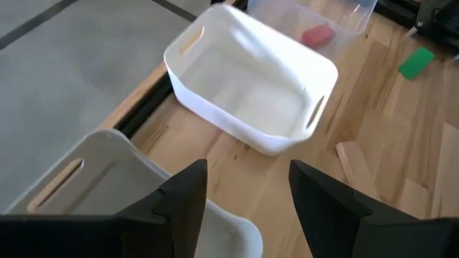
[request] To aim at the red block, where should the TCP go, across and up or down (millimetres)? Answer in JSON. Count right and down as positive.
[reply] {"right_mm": 131, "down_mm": -73}
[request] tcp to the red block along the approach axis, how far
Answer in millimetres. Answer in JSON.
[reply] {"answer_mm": 311}
